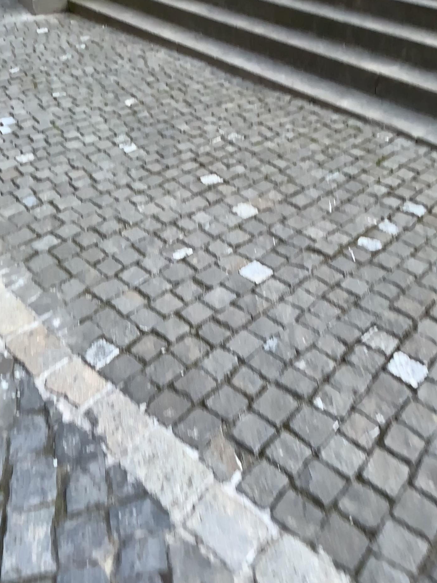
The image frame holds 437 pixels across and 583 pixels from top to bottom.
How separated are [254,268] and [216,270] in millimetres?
152

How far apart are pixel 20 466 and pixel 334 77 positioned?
325cm

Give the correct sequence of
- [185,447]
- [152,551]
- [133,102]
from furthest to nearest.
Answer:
[133,102] > [185,447] > [152,551]

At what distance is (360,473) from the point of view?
1349mm

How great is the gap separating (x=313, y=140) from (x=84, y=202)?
1.39 m

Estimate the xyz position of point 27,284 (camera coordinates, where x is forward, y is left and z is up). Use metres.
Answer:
(1.98, 0.75, 0.03)

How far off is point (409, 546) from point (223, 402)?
24.0 inches

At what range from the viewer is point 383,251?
2105mm

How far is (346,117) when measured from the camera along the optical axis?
3.20 meters

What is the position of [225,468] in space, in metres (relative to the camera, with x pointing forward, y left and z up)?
(1.36, -0.02, -0.48)

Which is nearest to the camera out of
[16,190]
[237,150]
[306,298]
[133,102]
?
[306,298]

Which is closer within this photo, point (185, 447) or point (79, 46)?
point (185, 447)

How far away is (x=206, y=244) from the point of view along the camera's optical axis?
7.06 feet

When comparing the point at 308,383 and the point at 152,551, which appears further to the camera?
the point at 308,383

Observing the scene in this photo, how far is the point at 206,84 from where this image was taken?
3.76 metres

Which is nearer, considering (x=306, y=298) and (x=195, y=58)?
(x=306, y=298)

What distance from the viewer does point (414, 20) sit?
350 centimetres

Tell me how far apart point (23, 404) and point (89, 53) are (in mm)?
3761

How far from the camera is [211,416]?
4.86 ft

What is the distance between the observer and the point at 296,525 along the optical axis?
125cm

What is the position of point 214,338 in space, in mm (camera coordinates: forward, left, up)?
(1726, 15, -163)

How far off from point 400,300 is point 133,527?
1.22m

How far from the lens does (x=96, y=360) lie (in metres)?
1.67
